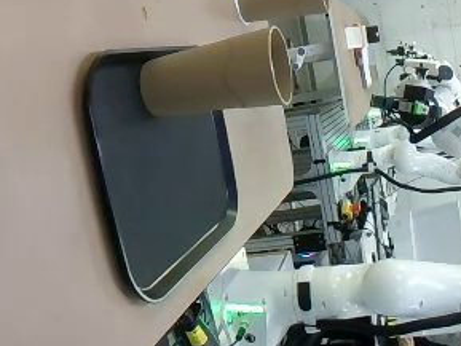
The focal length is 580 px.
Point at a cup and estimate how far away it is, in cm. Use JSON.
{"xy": [240, 72], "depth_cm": 58.0}
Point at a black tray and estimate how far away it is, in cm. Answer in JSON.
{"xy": [165, 171], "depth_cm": 66.1}
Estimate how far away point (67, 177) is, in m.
0.475
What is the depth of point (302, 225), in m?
2.745
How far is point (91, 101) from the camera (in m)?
0.504
